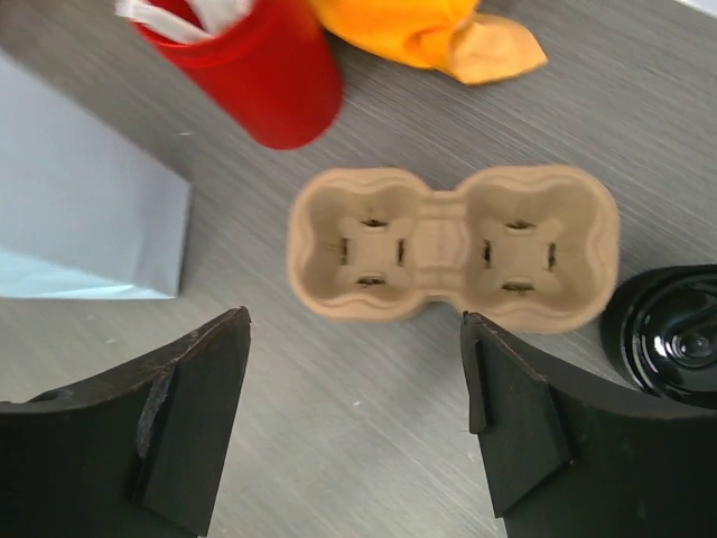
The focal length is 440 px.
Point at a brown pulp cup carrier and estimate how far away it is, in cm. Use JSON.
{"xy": [517, 247], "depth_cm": 31.8}
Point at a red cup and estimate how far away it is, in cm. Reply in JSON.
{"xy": [270, 72], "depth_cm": 30.3}
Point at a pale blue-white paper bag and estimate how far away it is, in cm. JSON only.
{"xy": [95, 213], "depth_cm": 30.6}
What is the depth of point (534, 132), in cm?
35.6
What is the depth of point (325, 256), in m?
0.328
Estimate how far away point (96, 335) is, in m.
0.423
